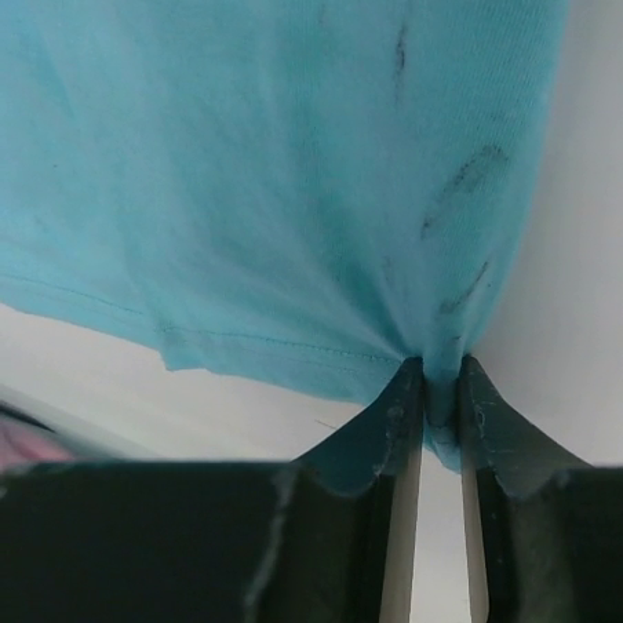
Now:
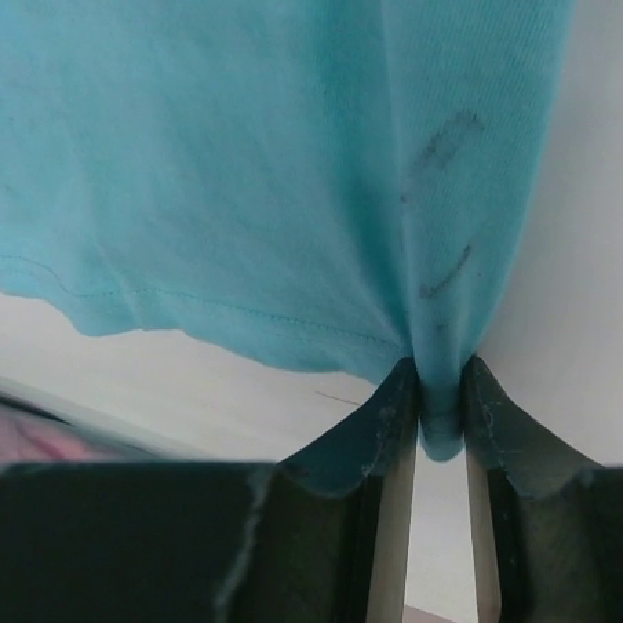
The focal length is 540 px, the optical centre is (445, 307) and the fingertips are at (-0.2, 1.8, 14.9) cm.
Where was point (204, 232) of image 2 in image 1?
[217, 273]
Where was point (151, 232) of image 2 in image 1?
[172, 273]
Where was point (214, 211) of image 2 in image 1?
[223, 255]
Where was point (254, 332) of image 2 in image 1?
[271, 359]
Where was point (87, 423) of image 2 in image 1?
[74, 433]
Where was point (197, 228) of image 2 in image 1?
[211, 270]
